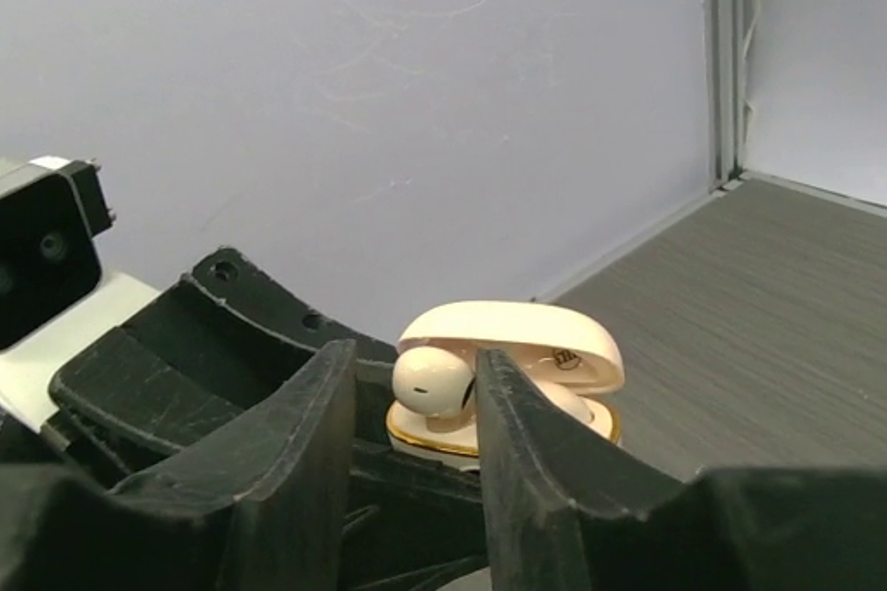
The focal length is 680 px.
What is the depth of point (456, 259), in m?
0.72
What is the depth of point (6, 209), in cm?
18.3
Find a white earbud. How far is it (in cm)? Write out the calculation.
Pixel: (432, 378)
Endpoints: (421, 414), (442, 350)
Size in the image = √((442 - 421)² + (414 - 350)²) = 67 px
True size ≈ 1.6 cm
Distance = focal length × true size / size in the image = 680 × 1.6 / 67 = 16.2 cm
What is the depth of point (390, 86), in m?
0.61
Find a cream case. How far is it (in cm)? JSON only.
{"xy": [555, 343], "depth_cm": 14.6}
